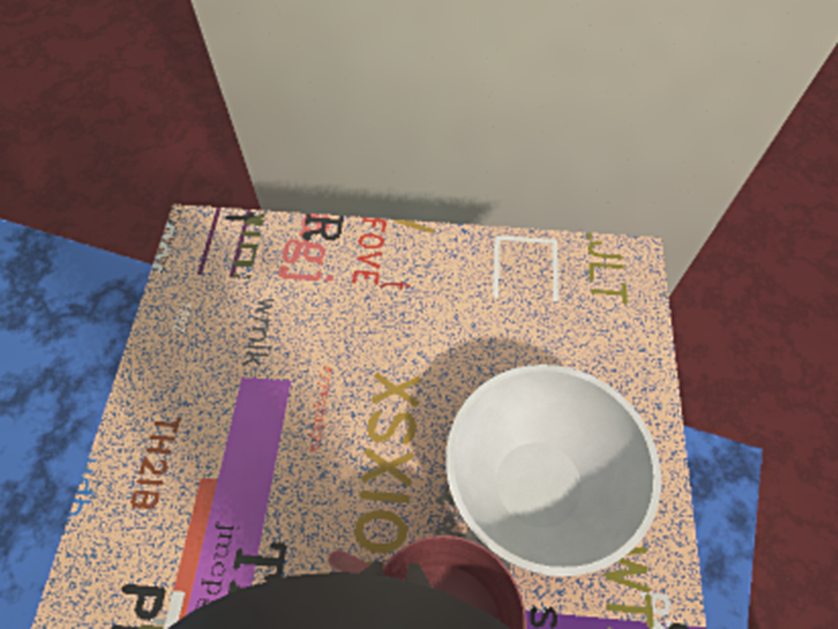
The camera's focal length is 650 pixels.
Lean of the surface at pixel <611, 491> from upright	41 degrees
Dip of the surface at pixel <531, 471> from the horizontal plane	0 degrees
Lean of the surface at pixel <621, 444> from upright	28 degrees
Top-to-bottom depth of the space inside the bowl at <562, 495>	1.8 inches
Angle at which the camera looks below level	61 degrees
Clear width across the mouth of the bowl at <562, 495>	4.3 inches
